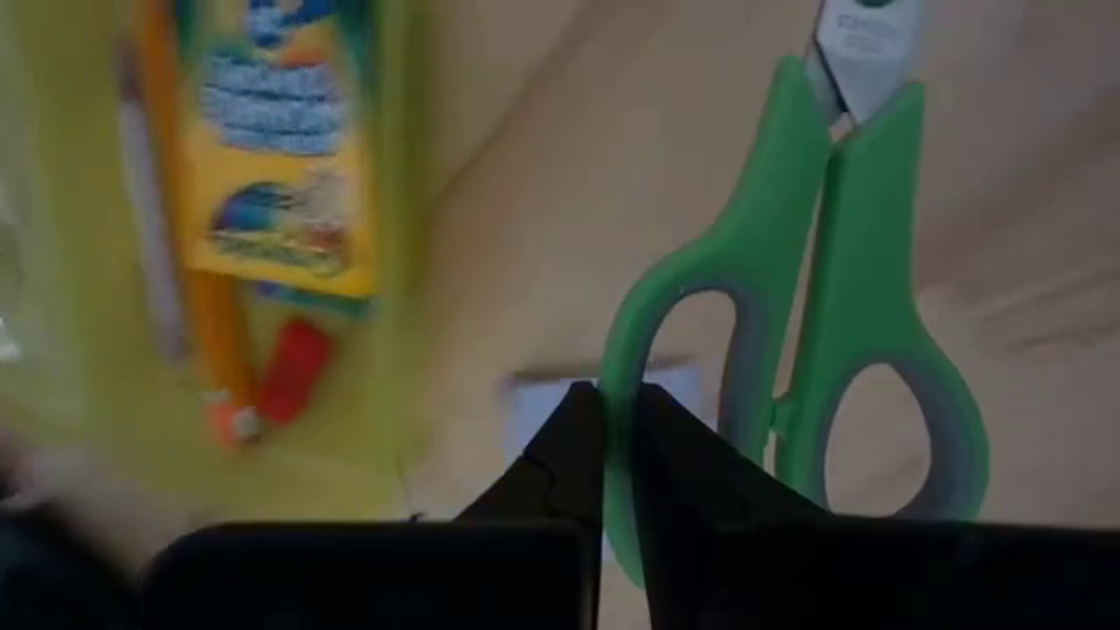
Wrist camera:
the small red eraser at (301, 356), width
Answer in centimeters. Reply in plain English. To fit around the small red eraser at (301, 356), the fingers should spread 1.9 centimeters.
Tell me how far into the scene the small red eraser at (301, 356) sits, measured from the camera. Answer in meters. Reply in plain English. The small red eraser at (301, 356) lies at roughly 0.217 meters from the camera.
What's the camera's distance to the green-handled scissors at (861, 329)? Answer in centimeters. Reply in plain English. The distance from the camera to the green-handled scissors at (861, 329) is 11.4 centimeters.
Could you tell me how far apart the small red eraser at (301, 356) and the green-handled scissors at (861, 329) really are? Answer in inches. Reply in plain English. A straight line from the small red eraser at (301, 356) to the green-handled scissors at (861, 329) would be 7.5 inches long.
